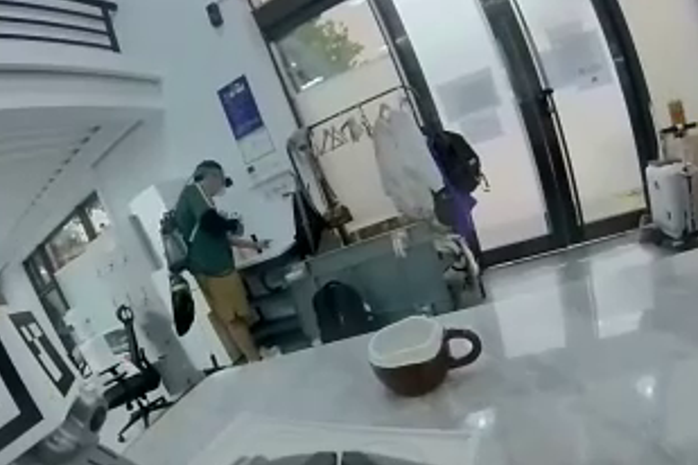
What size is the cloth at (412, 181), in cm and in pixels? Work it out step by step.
True size ≈ 76.7 cm
Edge pixels: (381, 118), (430, 217)
Size in pixels = √((430 − 381)² + (217 − 118)²) = 110 px
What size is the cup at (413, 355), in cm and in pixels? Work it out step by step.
True size ≈ 11.8 cm
Edge pixels: (377, 374), (466, 329)
Size in pixels = √((466 − 377)² + (374 − 329)²) = 100 px
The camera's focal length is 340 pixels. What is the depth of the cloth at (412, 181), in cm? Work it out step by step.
Distance = focal length × true size / size in pixels = 340 × 76.7 / 110 = 237.1 cm
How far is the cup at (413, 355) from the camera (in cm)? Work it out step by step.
Distance = focal length × true size / size in pixels = 340 × 11.8 / 100 = 40.1 cm
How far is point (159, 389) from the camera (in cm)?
328.7
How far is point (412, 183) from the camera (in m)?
2.237
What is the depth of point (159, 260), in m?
2.833
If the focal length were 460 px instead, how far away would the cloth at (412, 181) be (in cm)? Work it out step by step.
Distance = focal length × true size / size in pixels = 460 × 76.7 / 110 = 320.7 cm
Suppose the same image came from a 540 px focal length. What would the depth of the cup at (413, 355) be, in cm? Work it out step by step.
Distance = focal length × true size / size in pixels = 540 × 11.8 / 100 = 63.7 cm
